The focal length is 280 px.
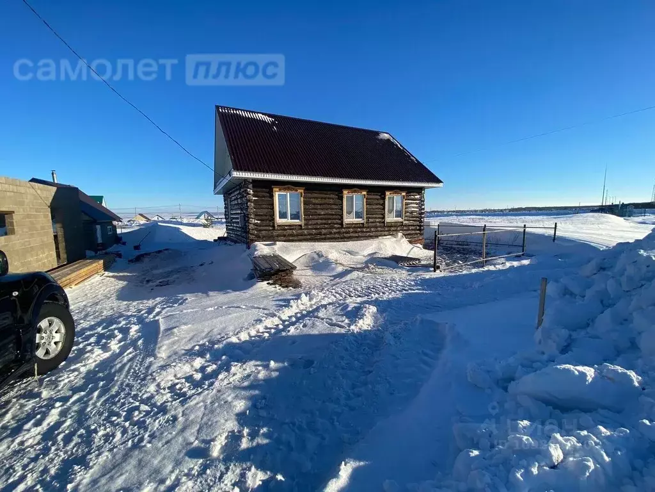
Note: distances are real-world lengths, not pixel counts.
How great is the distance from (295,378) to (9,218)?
37.5 feet

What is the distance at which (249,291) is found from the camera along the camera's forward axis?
7684 mm

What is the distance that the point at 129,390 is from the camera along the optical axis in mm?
3492

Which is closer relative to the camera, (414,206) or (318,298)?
(318,298)

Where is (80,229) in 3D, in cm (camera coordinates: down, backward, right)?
(-79, -1348, -1199)

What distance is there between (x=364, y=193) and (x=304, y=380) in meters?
10.7

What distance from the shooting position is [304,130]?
48.8ft

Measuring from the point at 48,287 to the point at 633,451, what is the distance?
245 inches

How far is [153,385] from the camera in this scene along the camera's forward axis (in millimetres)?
3566

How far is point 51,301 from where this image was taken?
398 cm

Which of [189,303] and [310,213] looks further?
[310,213]

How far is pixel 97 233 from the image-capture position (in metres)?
17.9

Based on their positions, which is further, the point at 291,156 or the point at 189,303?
the point at 291,156

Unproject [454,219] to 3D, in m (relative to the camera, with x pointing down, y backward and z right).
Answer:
(-4.46, -46.69, 21.32)

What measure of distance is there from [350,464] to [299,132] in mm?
14455

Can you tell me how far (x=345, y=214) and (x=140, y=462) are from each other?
11.3 meters

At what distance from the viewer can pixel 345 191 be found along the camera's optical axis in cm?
1270

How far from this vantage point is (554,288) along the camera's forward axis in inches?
155

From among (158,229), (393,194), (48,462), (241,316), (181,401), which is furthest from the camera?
(158,229)

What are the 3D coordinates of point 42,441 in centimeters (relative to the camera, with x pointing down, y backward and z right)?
(193, -276, -283)

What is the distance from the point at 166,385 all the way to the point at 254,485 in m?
2.00

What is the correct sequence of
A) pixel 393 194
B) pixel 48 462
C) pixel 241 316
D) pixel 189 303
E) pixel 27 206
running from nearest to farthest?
pixel 48 462 < pixel 241 316 < pixel 189 303 < pixel 27 206 < pixel 393 194

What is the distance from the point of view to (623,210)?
39750 mm
